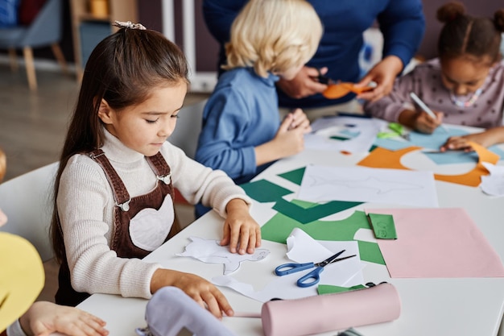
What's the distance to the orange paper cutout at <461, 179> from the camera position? Around 1.88 metres.
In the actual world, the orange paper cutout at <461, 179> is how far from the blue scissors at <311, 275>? Estimated: 0.57 metres.
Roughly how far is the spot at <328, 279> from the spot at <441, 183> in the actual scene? My estimate is 0.50 metres.
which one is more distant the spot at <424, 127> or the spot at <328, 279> That's the spot at <424, 127>.
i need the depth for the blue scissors The blue scissors sits about 1.46 metres away.
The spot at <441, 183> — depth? Estimated at 1.85 metres.
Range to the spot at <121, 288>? Looks like 1.41 metres.
